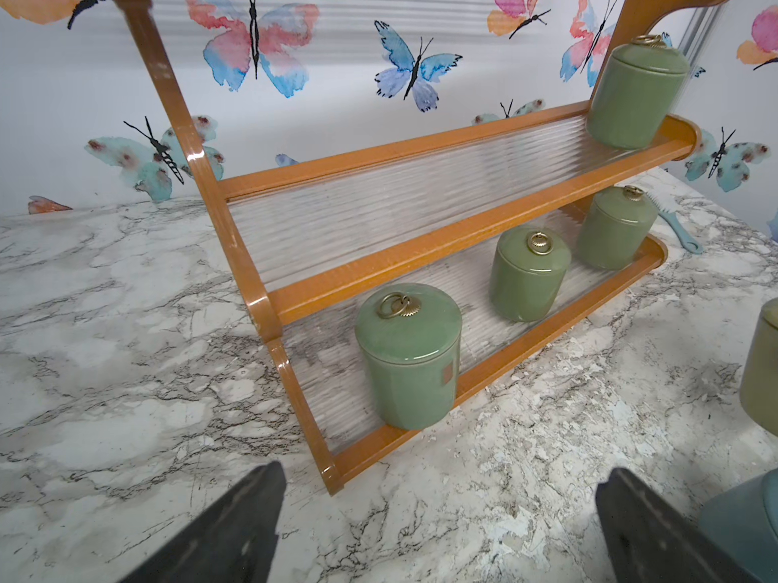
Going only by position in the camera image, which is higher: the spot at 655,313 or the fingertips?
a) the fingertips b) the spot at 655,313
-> b)
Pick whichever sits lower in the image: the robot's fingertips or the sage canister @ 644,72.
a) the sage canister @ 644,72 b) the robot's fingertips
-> b)
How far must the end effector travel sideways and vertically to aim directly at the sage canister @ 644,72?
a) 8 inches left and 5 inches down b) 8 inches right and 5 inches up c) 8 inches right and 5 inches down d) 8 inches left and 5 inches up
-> b)
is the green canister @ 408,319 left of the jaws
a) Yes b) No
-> a)
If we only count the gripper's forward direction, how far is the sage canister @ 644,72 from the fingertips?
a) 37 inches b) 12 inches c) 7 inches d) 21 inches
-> b)
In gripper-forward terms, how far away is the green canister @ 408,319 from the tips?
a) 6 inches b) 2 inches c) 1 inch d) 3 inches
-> a)
